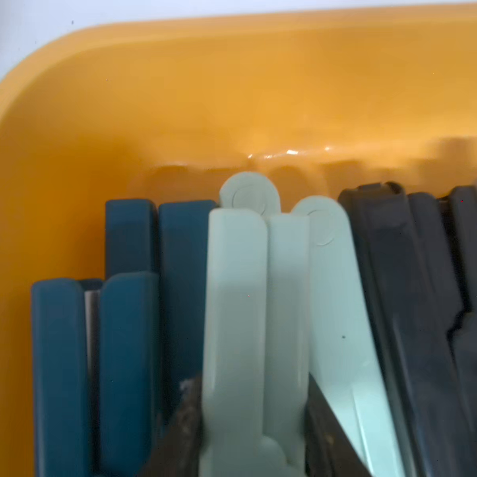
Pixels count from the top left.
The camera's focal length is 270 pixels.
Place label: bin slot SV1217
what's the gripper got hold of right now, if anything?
It looks to be gripping a pale mint-green plastic item with long, rounded parts.

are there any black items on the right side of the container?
Yes, there are black items on the right side.

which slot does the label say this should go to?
The label says slot SV1217.

Starting from the current fingertip position, how should the arm move in the gripper frame to reach the spot at (243, 309)?
0.1 inches to the left, 1.4 inches up, 0.2 inches back

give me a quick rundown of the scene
A yellow-orange container with a rounded corner holds long plastic items grouped by color. Dark blue ones are on the left, pale mint ones in the middle and black ones on the right. Dark gripper fingertips are at the bottom, around a mint item.

